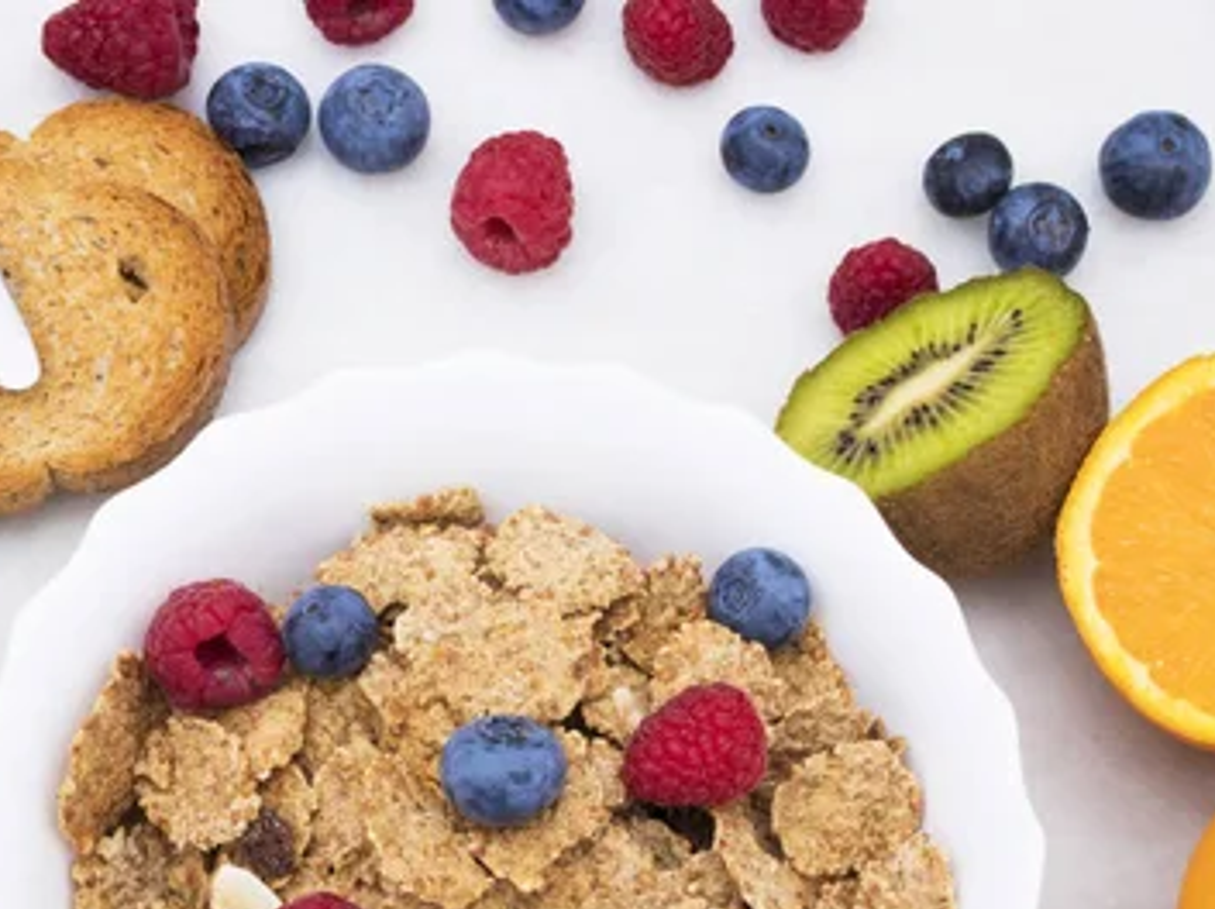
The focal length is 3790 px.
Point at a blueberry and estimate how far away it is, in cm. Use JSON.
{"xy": [504, 769], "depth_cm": 54.1}
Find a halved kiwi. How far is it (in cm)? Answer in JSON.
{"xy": [962, 418], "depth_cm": 59.6}
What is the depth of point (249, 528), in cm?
57.9
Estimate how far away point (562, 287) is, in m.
0.649
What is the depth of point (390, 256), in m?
0.652
